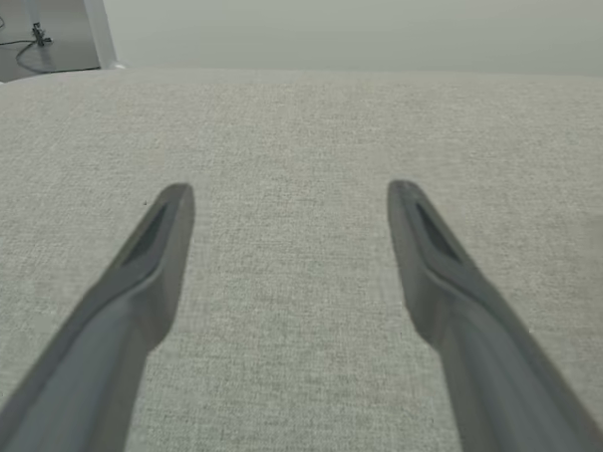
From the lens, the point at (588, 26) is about 53 centimetres away.
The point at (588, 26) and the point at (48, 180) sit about 57 centimetres from each other.
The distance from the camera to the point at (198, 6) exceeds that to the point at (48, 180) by 22 centimetres.
